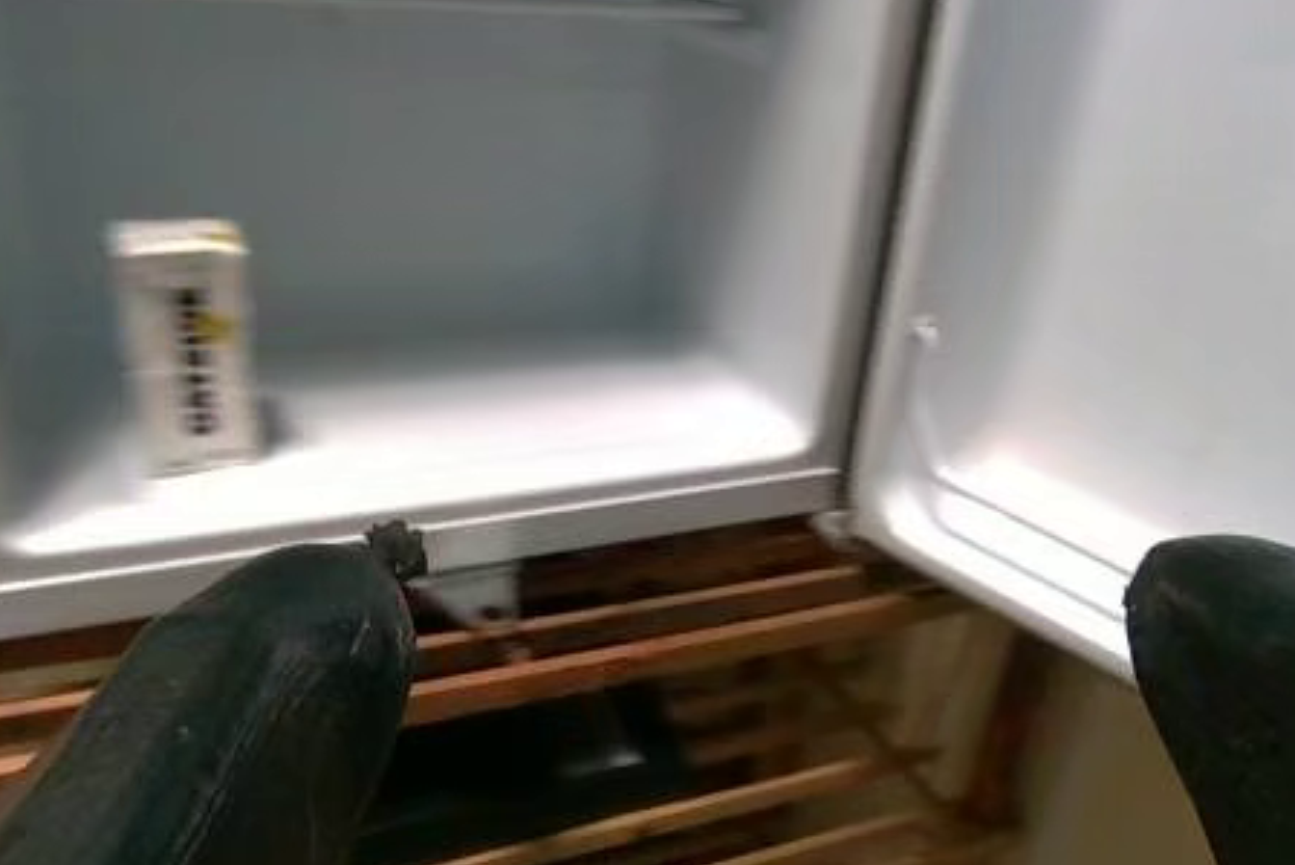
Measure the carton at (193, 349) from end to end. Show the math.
Real size ≈ 9.9 cm
Edges: (172, 220), (212, 466)
Size in the image = √((212 - 172)² + (466 - 220)²) = 249 px
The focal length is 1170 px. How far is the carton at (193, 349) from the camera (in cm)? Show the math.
Distance from the camera = focal length × real size / size in the image = 1170 × 9.9 / 249 = 46.5 cm
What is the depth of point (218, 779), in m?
0.06
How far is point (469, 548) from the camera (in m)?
0.48
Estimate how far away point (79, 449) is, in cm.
47.3
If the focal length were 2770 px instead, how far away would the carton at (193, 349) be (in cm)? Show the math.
Distance from the camera = focal length × real size / size in the image = 2770 × 9.9 / 249 = 110.1 cm
